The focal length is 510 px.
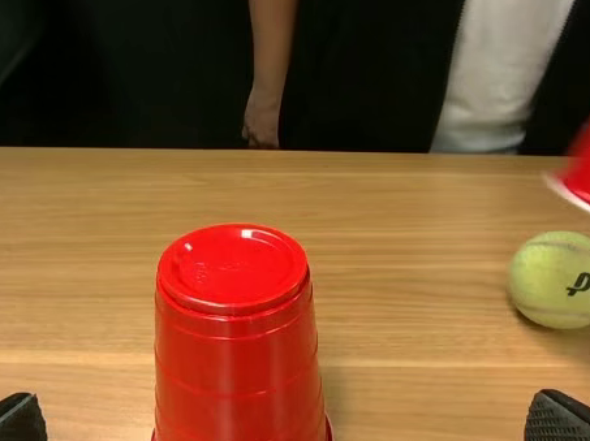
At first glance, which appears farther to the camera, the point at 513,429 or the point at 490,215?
the point at 490,215

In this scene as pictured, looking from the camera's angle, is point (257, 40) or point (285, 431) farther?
point (257, 40)

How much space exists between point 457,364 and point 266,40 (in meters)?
0.445

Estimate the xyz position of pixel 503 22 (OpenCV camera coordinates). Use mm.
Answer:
(231, -220, 582)

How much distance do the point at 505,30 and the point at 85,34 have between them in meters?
0.484

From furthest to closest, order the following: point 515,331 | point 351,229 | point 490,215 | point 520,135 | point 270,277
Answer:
point 520,135, point 490,215, point 351,229, point 515,331, point 270,277

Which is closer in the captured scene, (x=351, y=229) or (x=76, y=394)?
(x=76, y=394)

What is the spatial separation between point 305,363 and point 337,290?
17.4 cm

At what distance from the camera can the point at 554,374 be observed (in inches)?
12.17

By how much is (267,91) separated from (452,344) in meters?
0.412

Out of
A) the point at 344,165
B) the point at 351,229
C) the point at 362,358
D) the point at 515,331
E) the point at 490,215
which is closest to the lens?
the point at 362,358

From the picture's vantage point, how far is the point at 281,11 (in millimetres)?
595

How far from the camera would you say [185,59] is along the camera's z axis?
2.016ft

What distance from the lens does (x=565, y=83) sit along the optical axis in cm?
62.0

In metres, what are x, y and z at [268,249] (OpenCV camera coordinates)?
(-0.011, 0.012, 0.213)

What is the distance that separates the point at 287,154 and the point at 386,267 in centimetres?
24.9

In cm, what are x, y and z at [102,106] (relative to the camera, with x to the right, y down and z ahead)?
(-24.3, -14.4, 64.1)

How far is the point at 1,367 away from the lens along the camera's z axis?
0.297 metres

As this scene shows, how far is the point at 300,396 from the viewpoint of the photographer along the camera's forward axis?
8.16 inches

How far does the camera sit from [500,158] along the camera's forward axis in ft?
2.035

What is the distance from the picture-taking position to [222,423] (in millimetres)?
196

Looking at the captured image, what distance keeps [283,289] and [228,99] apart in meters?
0.486

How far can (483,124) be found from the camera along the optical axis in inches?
24.91
